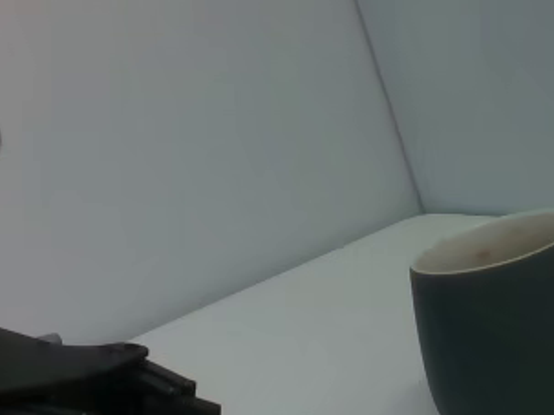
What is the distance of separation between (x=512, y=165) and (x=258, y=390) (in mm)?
293

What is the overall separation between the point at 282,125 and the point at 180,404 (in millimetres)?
525

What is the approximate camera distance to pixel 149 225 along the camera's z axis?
88.9 cm

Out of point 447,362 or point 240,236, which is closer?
point 447,362

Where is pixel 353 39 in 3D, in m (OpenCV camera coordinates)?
(0.066, -0.145, 0.953)

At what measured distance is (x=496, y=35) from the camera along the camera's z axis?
2.605 ft

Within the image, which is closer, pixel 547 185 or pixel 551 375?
pixel 551 375

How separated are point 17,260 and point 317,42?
0.304 metres

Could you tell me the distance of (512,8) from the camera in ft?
2.514

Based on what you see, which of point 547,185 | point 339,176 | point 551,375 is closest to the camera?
point 551,375

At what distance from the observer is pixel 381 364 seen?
2.088ft

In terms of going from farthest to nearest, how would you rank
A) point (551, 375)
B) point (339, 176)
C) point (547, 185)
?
point (339, 176), point (547, 185), point (551, 375)

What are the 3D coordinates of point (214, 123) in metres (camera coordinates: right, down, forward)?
(-0.050, -0.068, 0.906)

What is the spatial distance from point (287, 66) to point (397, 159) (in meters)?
0.132

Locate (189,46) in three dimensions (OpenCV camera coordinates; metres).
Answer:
(-0.070, -0.128, 0.893)

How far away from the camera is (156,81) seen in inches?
34.83

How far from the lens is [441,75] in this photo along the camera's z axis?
87.5 cm

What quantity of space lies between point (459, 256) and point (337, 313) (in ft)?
0.803

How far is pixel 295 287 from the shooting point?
0.870 m

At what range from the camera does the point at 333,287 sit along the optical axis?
0.833m

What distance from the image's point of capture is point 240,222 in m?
0.920

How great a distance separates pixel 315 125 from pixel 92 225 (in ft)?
0.680

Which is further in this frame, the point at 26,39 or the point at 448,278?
the point at 26,39
